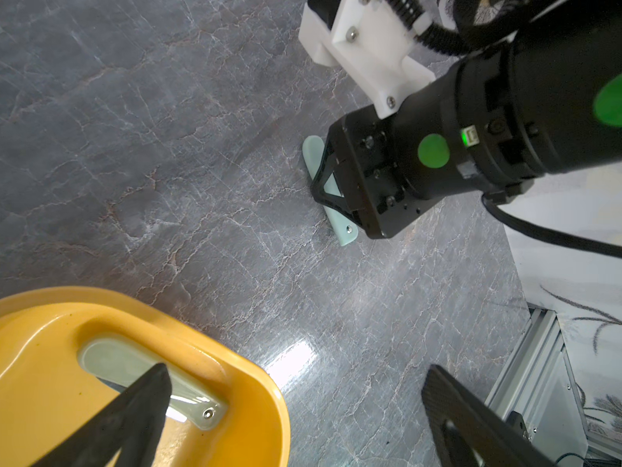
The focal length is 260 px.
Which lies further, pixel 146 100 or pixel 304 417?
pixel 304 417

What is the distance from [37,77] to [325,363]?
278mm

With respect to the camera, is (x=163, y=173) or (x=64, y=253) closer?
(x=64, y=253)

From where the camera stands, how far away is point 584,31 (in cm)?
8.1

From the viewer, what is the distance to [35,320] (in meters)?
0.132

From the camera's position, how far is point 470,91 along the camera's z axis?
4.17 inches

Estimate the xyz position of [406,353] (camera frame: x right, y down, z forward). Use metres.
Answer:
(0.106, 0.125, 0.303)

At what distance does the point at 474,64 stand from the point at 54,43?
8.72 inches

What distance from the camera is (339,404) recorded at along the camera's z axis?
0.249 metres

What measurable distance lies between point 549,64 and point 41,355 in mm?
255

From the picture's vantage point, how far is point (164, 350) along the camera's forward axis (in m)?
0.165

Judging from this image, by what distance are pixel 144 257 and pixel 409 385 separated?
29.8 cm

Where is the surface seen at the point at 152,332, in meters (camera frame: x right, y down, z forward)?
(-0.103, 0.060, 0.162)

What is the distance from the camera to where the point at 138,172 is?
0.163 meters

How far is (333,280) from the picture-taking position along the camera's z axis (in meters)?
0.250

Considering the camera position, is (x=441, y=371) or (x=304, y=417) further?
(x=304, y=417)

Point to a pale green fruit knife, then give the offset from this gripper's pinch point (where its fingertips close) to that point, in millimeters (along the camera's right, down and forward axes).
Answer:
[312, 156], offset (8, -114, 138)

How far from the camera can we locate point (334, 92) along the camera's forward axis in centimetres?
25.9
